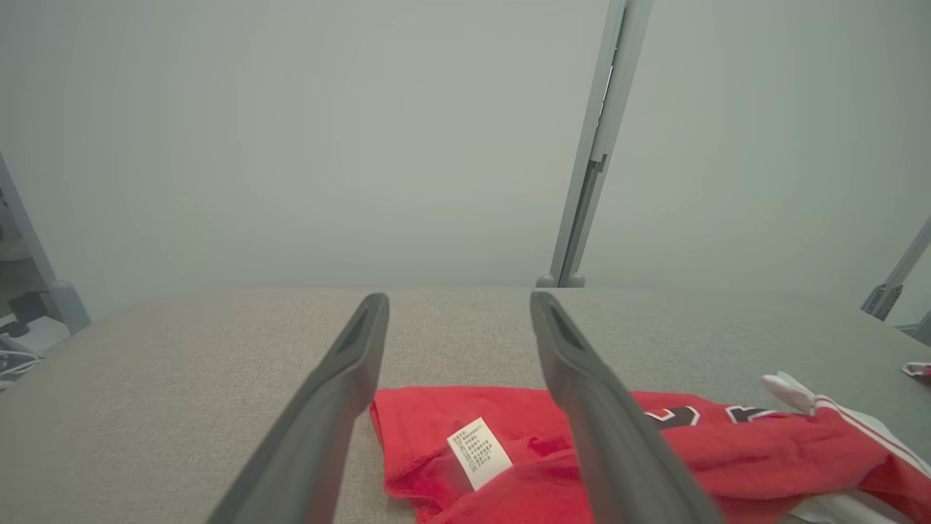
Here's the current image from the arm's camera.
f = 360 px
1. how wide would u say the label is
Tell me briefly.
My estimate is 2.4 centimeters.
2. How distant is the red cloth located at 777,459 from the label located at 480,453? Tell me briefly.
Around 16.8 centimeters, point to point.
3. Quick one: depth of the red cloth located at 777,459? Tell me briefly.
19.3 centimeters from the camera.
